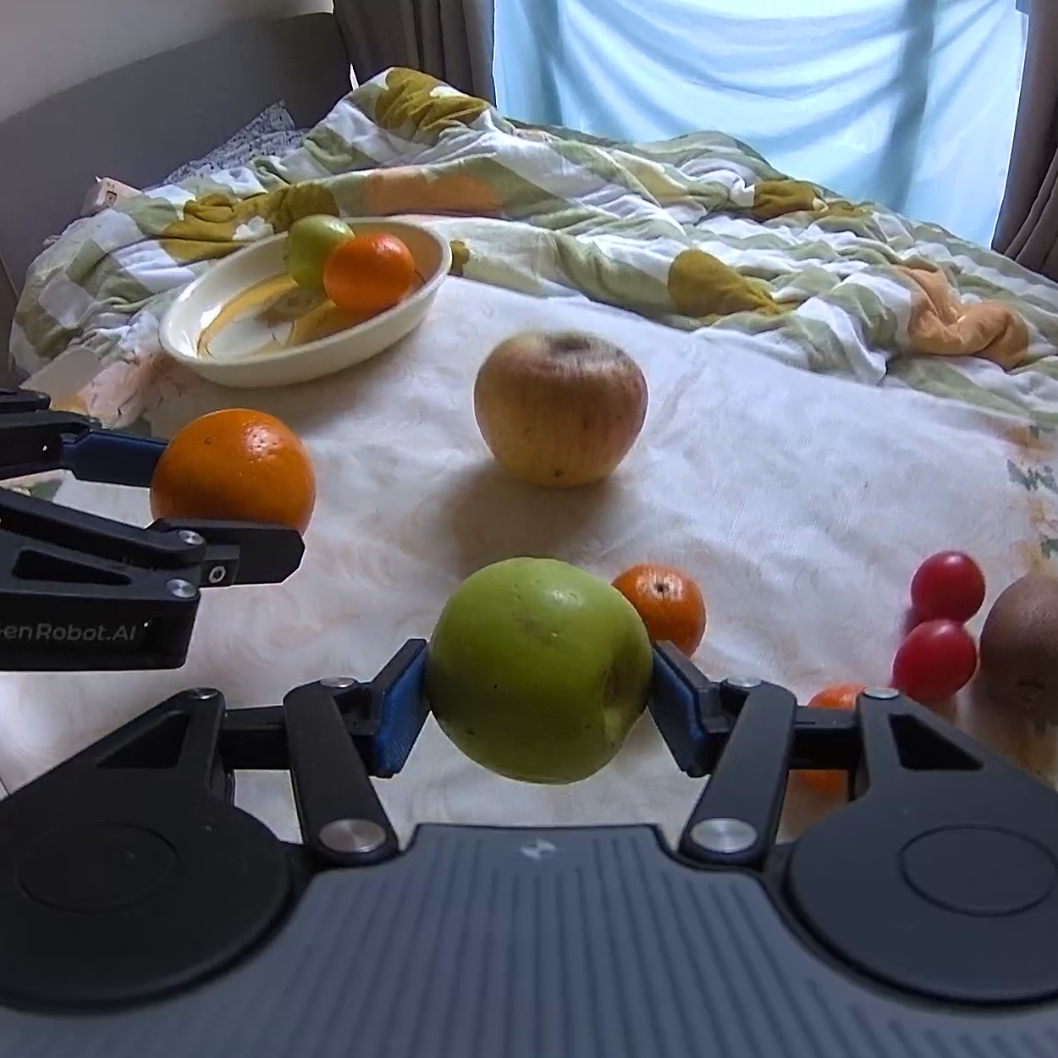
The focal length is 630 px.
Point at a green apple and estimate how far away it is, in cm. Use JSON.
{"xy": [538, 669], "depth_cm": 10.9}
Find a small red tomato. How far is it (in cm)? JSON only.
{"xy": [948, 581], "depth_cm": 20.0}
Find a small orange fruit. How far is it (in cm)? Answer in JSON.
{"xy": [233, 466], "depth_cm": 17.3}
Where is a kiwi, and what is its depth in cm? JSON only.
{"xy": [1037, 630], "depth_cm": 16.6}
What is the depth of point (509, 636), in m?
0.112
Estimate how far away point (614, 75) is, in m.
1.276
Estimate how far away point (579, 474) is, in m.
0.249
